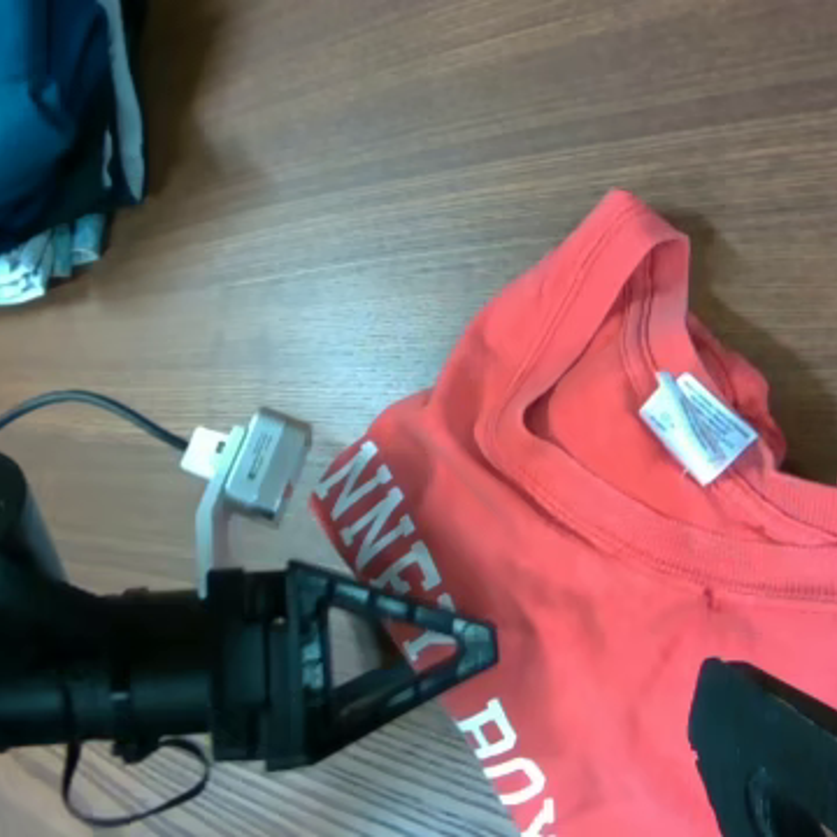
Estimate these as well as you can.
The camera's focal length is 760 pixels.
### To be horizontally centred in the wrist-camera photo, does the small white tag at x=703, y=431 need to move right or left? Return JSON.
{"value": "left"}

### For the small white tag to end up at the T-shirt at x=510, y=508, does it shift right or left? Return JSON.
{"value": "left"}

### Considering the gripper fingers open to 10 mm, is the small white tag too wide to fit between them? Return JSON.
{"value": true}

